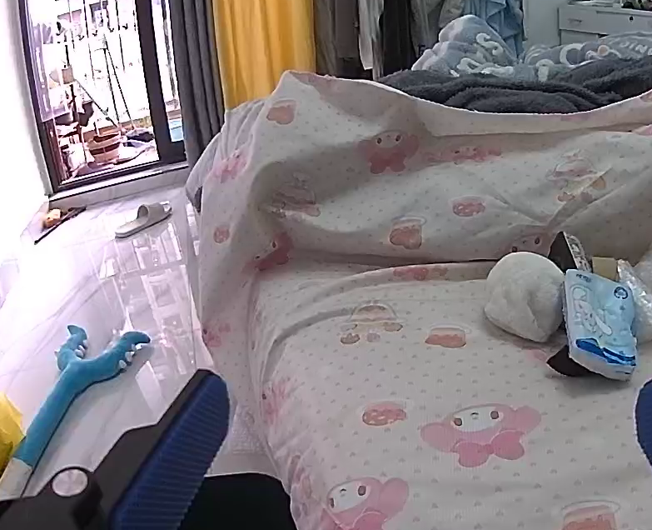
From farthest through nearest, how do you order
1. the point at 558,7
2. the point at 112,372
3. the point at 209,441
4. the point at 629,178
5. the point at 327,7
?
the point at 558,7
the point at 327,7
the point at 112,372
the point at 629,178
the point at 209,441

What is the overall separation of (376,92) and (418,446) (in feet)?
1.16

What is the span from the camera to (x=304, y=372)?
39.3 centimetres

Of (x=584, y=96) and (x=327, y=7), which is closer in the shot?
(x=584, y=96)

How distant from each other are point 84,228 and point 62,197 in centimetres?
36.5

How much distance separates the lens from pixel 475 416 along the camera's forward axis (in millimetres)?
299

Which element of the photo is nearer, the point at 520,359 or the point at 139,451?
the point at 139,451

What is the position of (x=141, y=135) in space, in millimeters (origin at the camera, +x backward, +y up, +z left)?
(-3011, 779, 1189)

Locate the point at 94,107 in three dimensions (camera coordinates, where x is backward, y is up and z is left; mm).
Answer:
(-2988, 968, 1548)

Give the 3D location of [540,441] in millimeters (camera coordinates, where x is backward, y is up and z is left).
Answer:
(-269, -106, -121)

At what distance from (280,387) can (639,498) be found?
0.28 m

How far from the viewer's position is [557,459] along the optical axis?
10.01 inches

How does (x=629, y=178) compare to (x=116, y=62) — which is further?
(x=116, y=62)

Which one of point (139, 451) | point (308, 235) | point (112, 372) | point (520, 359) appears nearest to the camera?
point (139, 451)

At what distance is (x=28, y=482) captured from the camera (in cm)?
83.1

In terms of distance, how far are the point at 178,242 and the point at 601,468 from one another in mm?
1621

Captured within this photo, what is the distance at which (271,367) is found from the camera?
44.5 cm

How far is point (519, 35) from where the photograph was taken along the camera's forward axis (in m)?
2.05

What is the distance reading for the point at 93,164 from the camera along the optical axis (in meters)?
2.66

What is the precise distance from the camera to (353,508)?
0.27m

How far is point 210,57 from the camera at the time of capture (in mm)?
1892

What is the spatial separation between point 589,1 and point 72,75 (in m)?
3.00

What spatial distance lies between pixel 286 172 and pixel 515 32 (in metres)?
2.02
